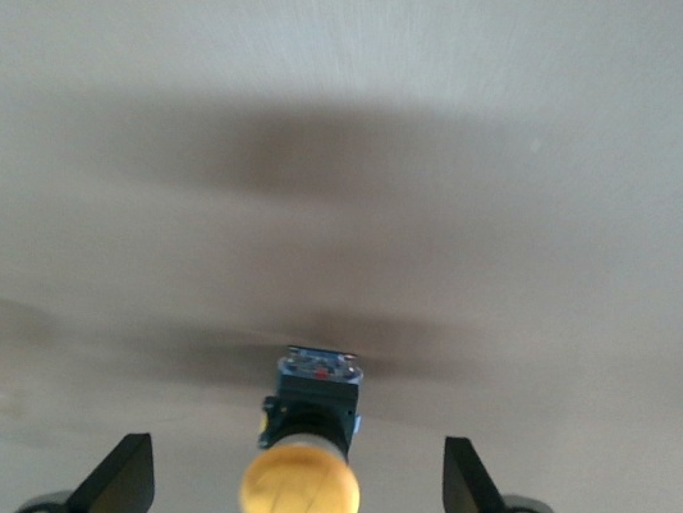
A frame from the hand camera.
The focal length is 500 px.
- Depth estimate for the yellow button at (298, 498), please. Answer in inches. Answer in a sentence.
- The depth of the yellow button at (298, 498) is 6.0 inches.
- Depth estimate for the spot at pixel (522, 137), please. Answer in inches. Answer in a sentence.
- The depth of the spot at pixel (522, 137) is 7.7 inches.
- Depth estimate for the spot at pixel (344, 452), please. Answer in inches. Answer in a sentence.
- The depth of the spot at pixel (344, 452) is 6.5 inches.
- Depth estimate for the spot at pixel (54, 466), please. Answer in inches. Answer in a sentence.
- The depth of the spot at pixel (54, 466) is 9.5 inches.
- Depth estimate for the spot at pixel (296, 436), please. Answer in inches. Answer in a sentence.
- The depth of the spot at pixel (296, 436) is 6.3 inches.
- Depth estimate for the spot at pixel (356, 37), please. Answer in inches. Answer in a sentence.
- The depth of the spot at pixel (356, 37) is 7.2 inches.
